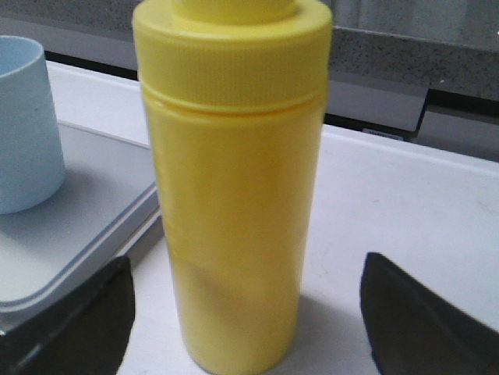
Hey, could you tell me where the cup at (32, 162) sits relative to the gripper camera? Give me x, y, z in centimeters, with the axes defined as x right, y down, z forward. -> (-11.9, -0.9, 21.4)
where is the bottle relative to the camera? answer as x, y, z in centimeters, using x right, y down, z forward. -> (-0.4, -2.8, 9.8)
